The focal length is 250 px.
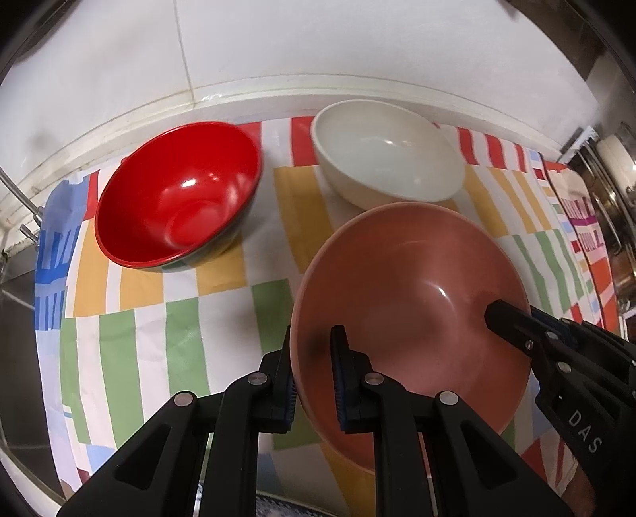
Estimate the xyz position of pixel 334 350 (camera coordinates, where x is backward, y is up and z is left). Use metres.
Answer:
(-0.097, -0.033, -0.008)

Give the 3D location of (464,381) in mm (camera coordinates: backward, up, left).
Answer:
(-112, -65, -87)

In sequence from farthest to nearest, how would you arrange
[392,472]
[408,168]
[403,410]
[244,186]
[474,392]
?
[408,168] > [244,186] > [474,392] > [403,410] > [392,472]

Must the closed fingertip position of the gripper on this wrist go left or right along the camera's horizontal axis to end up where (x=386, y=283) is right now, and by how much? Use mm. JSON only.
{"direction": "right", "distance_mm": 42}

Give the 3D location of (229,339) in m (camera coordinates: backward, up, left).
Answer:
(-0.151, -0.046, 0.056)

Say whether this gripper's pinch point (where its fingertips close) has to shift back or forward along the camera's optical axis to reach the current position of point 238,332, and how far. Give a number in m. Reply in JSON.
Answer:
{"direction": "forward", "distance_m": 0.022}

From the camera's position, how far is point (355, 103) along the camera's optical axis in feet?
0.61

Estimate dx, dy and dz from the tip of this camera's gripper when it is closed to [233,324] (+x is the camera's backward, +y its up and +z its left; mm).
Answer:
(-24, -2, 54)

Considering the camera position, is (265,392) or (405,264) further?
(405,264)

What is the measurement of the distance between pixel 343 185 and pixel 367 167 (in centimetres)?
6.3

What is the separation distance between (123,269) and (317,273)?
177 millimetres

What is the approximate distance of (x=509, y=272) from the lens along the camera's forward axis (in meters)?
0.10

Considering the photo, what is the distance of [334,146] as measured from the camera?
0.19 metres

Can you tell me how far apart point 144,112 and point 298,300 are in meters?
0.28

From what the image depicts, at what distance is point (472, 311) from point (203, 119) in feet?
0.97

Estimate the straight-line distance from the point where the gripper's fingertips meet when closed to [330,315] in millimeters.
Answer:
17

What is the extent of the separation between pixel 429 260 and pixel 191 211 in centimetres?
17.1

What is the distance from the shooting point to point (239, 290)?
0.16 meters

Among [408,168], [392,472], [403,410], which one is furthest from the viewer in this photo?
[408,168]

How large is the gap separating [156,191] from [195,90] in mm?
131

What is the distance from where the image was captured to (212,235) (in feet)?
0.36

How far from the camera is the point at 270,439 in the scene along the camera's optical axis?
126 mm

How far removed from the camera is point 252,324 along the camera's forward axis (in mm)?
156

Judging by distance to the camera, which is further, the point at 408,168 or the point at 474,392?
the point at 408,168

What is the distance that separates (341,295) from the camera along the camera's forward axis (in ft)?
0.42

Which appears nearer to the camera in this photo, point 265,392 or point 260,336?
point 265,392

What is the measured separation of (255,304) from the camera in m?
0.16
